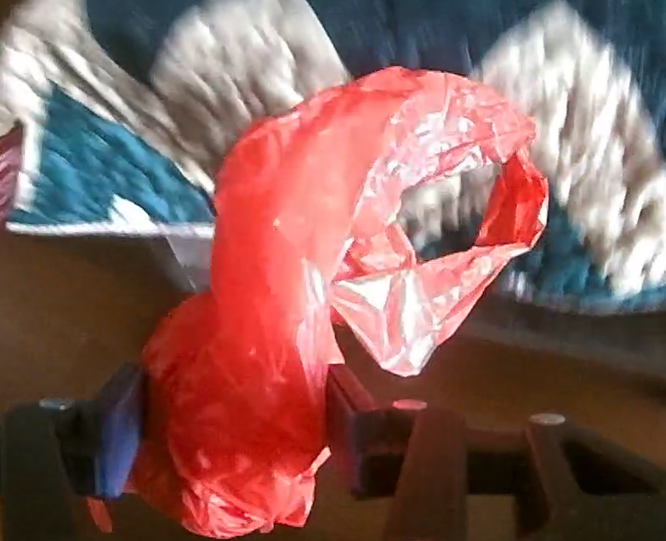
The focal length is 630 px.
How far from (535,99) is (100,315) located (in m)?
0.53

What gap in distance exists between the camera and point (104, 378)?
60.5 centimetres

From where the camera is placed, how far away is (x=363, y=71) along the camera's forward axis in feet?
0.91

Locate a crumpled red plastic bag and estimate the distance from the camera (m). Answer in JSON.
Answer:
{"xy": [319, 264], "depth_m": 0.124}

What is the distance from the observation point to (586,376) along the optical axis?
1.869 ft

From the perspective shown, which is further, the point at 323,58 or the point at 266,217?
the point at 323,58

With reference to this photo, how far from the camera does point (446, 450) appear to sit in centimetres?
8.6

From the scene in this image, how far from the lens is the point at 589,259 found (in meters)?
0.34

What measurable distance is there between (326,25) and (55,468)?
25.1 cm

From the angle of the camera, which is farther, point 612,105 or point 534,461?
point 612,105

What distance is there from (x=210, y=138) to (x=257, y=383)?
9.94 inches

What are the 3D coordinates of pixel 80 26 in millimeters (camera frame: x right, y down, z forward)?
(-135, -133, 305)

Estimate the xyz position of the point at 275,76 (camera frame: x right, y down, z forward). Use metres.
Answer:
(-0.027, -0.093, 0.292)

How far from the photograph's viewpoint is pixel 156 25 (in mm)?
294

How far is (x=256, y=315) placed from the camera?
0.12 meters

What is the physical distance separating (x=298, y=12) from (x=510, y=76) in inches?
4.10

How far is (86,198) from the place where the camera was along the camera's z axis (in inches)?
16.08

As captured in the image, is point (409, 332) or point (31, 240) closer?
point (409, 332)
